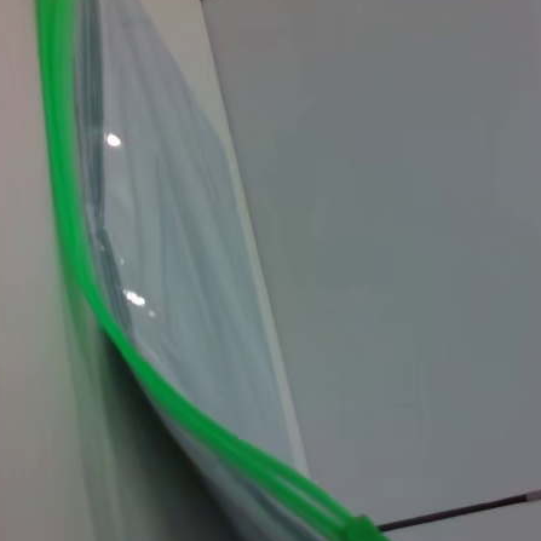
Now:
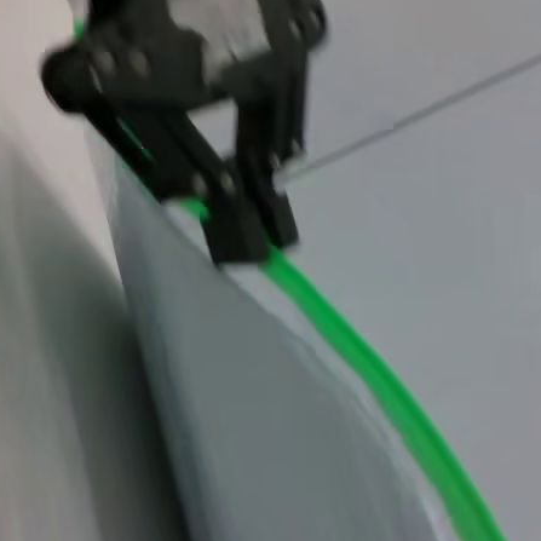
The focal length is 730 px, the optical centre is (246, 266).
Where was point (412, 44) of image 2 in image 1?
out of view
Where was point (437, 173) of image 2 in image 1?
out of view
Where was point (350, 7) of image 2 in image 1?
out of view
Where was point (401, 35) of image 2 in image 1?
out of view
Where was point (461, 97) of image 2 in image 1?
out of view
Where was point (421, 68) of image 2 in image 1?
out of view
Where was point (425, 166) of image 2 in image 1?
out of view
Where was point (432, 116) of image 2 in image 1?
out of view
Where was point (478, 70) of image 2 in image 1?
out of view
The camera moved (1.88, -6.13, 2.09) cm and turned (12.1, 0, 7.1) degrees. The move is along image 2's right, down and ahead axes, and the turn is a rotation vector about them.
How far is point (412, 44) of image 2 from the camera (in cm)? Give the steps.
Match in image 1: out of view, so can't triangulate
Depth ≈ 54.3 cm
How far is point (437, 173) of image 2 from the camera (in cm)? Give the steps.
Match in image 1: out of view, so can't triangulate
Depth ≈ 51.0 cm
